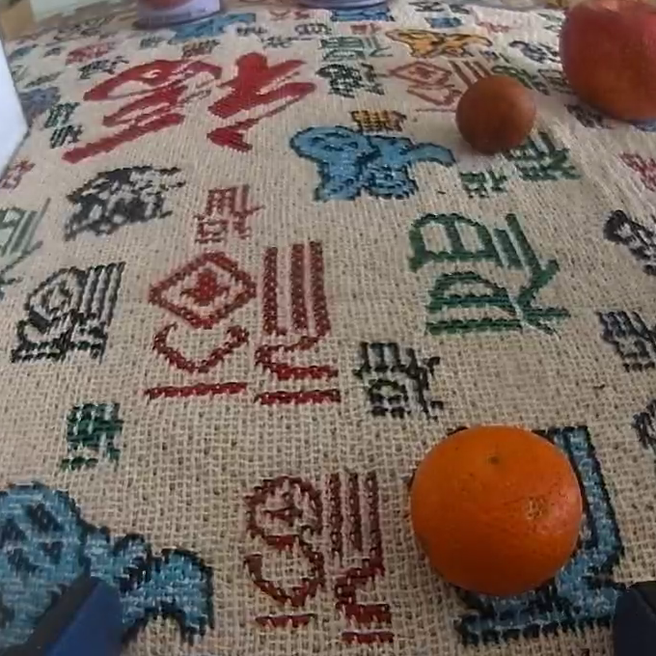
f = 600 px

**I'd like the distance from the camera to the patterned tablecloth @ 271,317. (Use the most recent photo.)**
15.9 cm

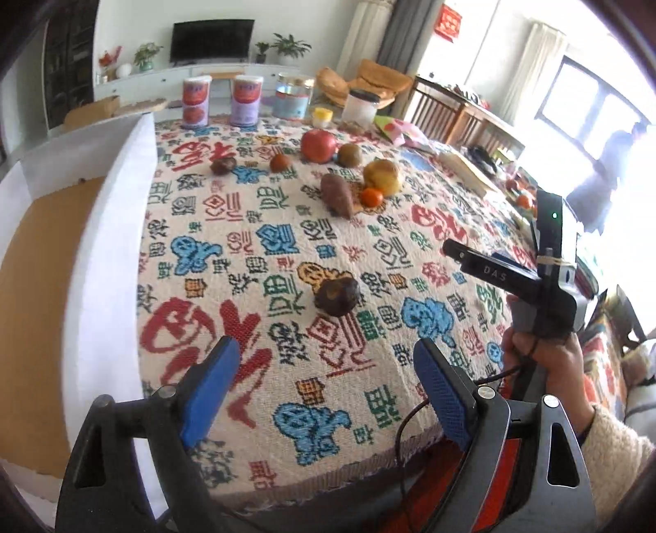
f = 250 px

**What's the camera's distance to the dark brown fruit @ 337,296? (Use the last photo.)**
23.9 cm

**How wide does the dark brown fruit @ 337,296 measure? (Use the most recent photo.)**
4.5 cm

